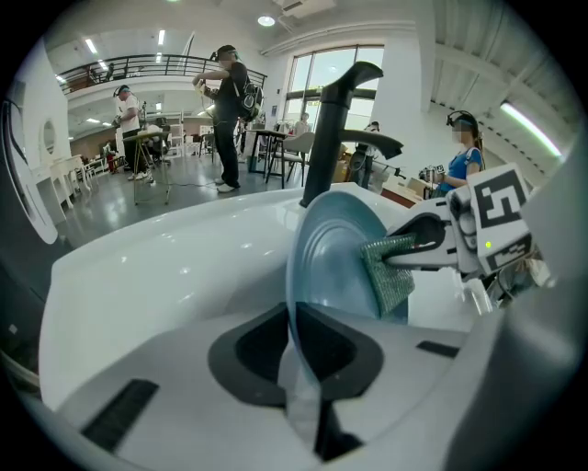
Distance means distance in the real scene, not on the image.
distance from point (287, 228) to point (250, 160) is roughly 2.6m
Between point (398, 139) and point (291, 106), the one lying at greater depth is point (291, 106).
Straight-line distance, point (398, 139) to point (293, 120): 3.8m.
